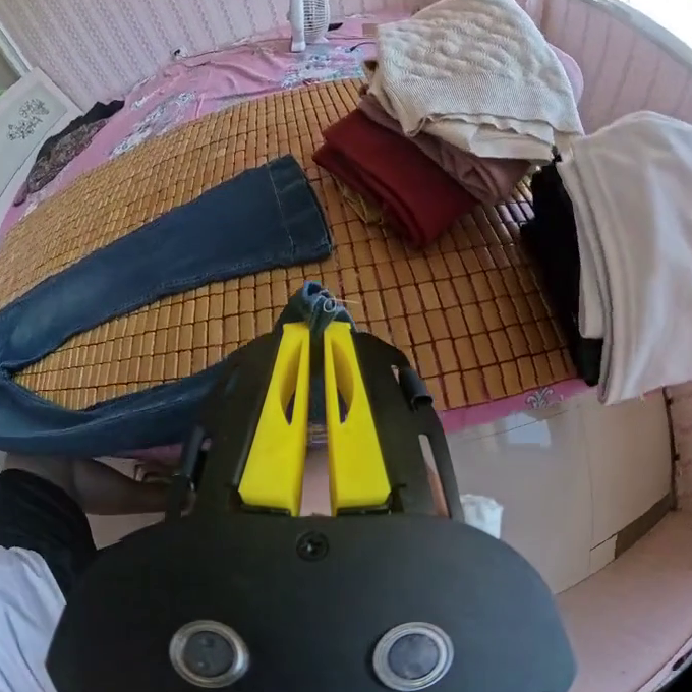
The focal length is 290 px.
The depth of the spot at pixel (84,167) exceeds that of the spot at pixel (200,193) by 17.0 cm.
